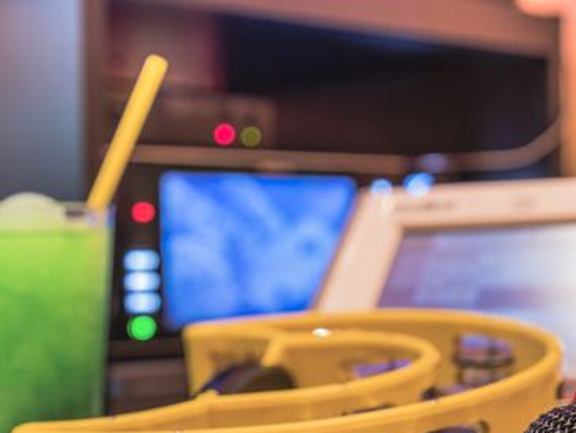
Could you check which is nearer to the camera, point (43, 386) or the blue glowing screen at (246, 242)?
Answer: point (43, 386)
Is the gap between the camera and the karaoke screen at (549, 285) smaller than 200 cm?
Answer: yes
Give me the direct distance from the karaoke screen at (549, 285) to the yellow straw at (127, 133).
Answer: around 28 cm
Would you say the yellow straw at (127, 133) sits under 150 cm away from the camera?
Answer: yes
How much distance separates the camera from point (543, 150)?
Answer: around 138 cm
